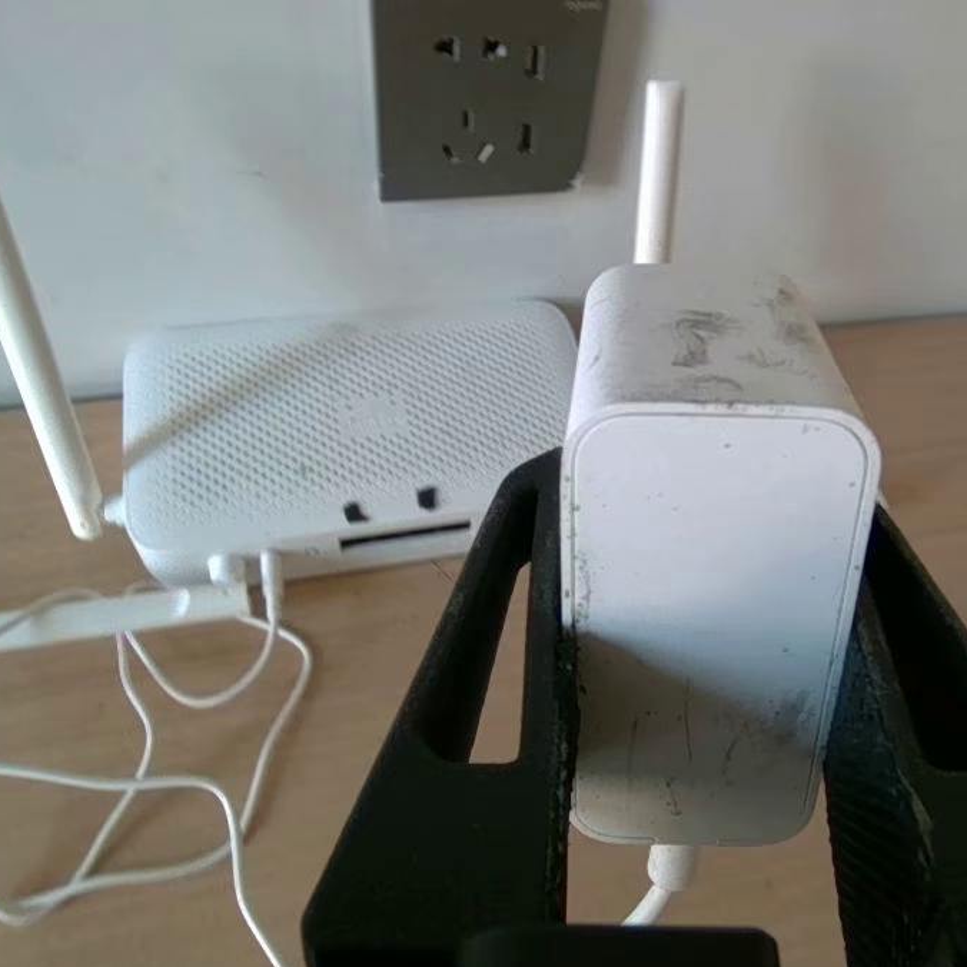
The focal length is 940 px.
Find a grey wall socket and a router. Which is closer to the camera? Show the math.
Grey wall socket: at (489, 95), depth ~ 36.6 cm
Router: at (345, 416), depth ~ 41.5 cm
Compare the depths: 36.6 < 41.5
Closer to the camera: grey wall socket
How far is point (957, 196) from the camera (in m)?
0.492
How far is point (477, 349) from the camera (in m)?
0.446
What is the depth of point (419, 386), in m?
0.428
